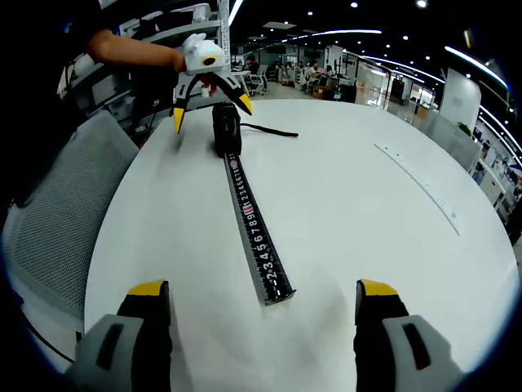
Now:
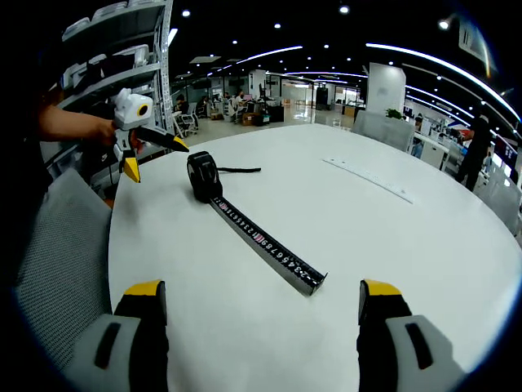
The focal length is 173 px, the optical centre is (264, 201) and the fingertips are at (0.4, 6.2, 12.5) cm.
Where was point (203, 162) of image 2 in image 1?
[225, 114]
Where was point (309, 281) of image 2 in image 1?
[272, 289]
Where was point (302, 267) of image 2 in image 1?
[274, 265]
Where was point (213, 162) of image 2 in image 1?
[235, 112]
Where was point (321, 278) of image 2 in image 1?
[289, 291]
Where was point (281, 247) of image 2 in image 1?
[264, 230]
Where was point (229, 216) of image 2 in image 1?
[233, 176]
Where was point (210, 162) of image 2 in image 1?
[231, 115]
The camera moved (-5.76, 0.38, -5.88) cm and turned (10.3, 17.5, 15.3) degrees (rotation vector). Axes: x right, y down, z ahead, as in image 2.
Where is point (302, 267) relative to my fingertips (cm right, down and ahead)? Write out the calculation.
Match in image 1: (274, 265)
Lens distortion: small
Corrected for the turn = (274, 265) rotated by (-10.3, -17.5, -15.3) degrees = (242, 306)
Disparity in x = 242 − 302 = -60 px
Pixels from centre = 242 − 264 = -22 px
Depth = (focal length × move right − pixels from centre × move ahead) ÷ disparity = (173 × (-5.76) − (-22) × (-5.88)) ÷ (-60) = (-996.48 − 129.36) ÷ (-60) = -1125.84 ÷ (-60) = 18.8 cm
Right of the camera ≈ 4.4 cm
Down from the camera ≈ 7.7 cm
Offset = (right, down, depth) − fingertips = (4.4, 7.7, 18.8) − (0.4, 6.2, 12.5) = (4.0, 1.5, 6.3) cm
Is that point where the fingertips would close? no
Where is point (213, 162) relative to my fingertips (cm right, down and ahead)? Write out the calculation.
Match in image 1: (235, 112)
Lens distortion: small
Corrected for the turn = (235, 112) rotated by (-10.3, -17.5, -15.3) degrees = (160, 158)
Disparity in x = 160 − 213 = -53 px
Pixels from centre = 160 − 264 = -104 px
Depth = (focal length × move right − pixels from centre × move ahead) ÷ disparity = (173 × (-5.76) − (-104) × (-5.88)) ÷ (-53) = (-996.48 − 611.52) ÷ (-53) = -1608 ÷ (-53) = 30.3 cm
Right of the camera ≈ -9.4 cm
Down from the camera ≈ -7.3 cm
Offset = (right, down, depth) − fingertips = (-9.4, -7.3, 30.3) − (0.4, 6.2, 12.5) = (-9.8, -13.5, 17.8) cm
Is that point where the fingertips would close? no
